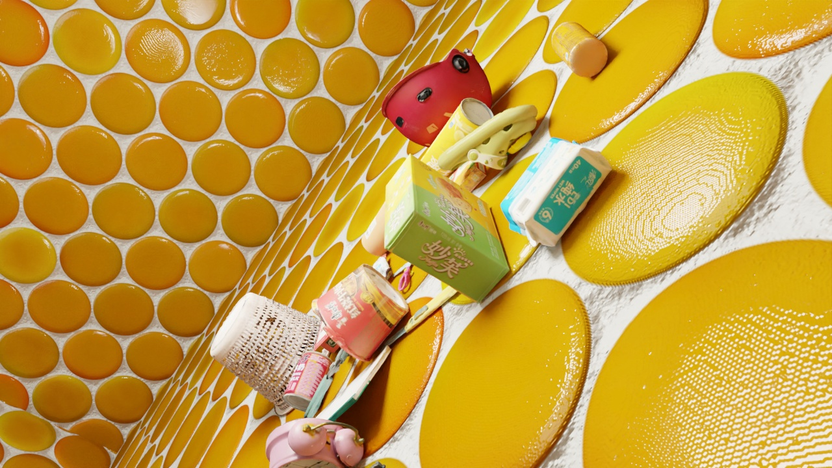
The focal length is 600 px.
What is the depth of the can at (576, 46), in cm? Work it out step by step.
Opposite edges: (557, 27), (601, 70)
Real span across the view ≈ 9.9 cm
Span in the image = √((601 - 557)² + (70 - 27)²) = 62 px
Depth = focal length × real span / span in the image = 600 × 9.9 / 62 = 95.8 cm
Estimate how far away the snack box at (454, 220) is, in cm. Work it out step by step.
Opposite edges: (385, 192), (509, 270)
Real span across the view ≈ 20.9 cm
Span in the image = √((509 - 385)² + (270 - 192)²) = 146 px
Depth = focal length × real span / span in the image = 600 × 20.9 / 146 = 85.9 cm
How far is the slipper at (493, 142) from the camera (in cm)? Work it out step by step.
Opposite edges: (443, 171), (535, 107)
Real span across the view ≈ 18.8 cm
Span in the image = √((535 - 443)² + (171 - 107)²) = 112 px
Depth = focal length × real span / span in the image = 600 × 18.8 / 112 = 100.7 cm
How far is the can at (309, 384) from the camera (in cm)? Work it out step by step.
Opposite edges: (320, 352), (290, 406)
Real span across the view ≈ 11.3 cm
Span in the image = √((320 - 290)² + (406 - 352)²) = 62 px
Depth = focal length × real span / span in the image = 600 × 11.3 / 62 = 109.4 cm
